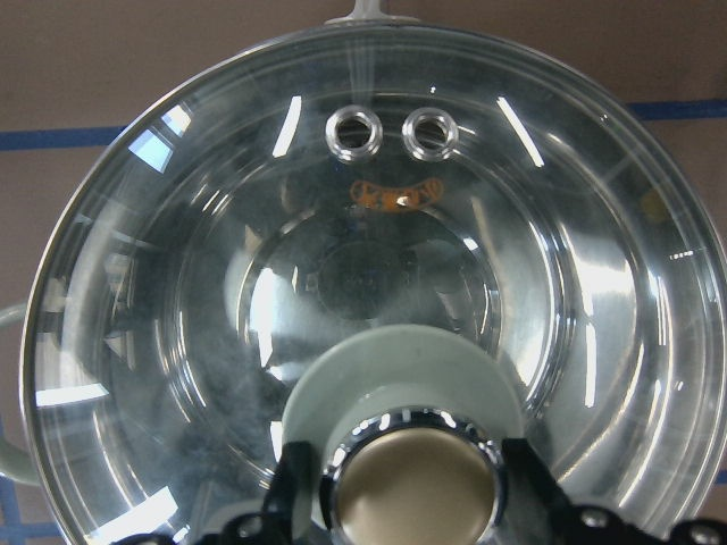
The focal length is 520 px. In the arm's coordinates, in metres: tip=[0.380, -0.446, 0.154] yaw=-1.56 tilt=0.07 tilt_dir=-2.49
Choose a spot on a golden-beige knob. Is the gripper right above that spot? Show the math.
Golden-beige knob: pixel (411, 488)
Going straight down, the gripper lands at: (405, 466)
Gap right in the picture ≈ -0.003 m
Gap up in the picture ≈ 0.015 m (measured in the arm's xy plane; from this camera angle, the point appears below the landing spot)
Picture right, in the arm's axes = (cos(yaw), sin(yaw)) = (cos(-1.56), sin(-1.56)) = (0.011, -1.000)
Picture up, in the arm's axes = (-sin(yaw), cos(yaw)) = (1.000, 0.011)
Move = gap right × picture right + gap up × picture up = -0.003 × (0.011, -1.000) + 0.015 × (1.000, 0.011) = (0.015, 0.003) m
Target = tip + move = (0.380, -0.446) + (0.015, 0.003) = (0.395, -0.443) m
Distance to move = √(0.015² + 0.003²) = 0.015 m
Lined up (within 0.02 m)? 0.015 < 0.02, so yes
